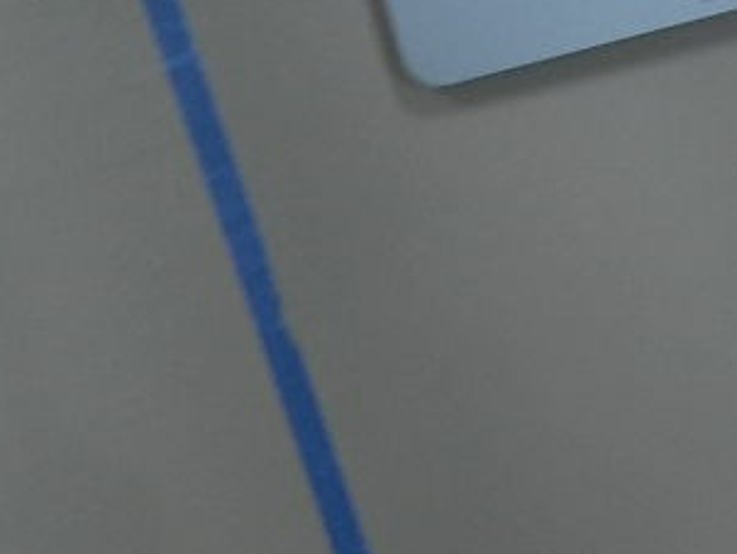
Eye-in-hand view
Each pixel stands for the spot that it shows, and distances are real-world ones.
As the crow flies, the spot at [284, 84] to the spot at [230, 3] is 0.03 m.
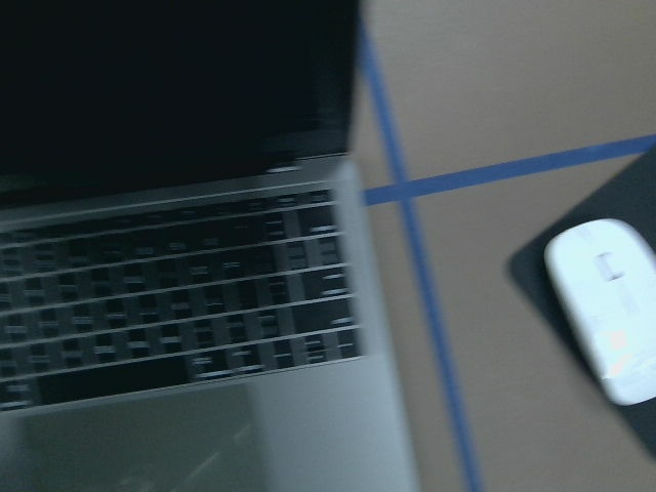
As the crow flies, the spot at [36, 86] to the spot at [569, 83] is 0.29 m.
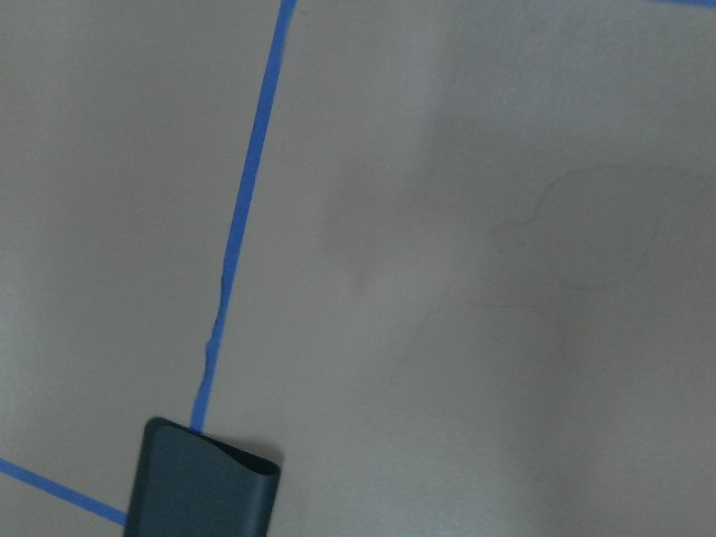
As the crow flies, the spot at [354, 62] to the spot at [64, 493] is 0.36 m.
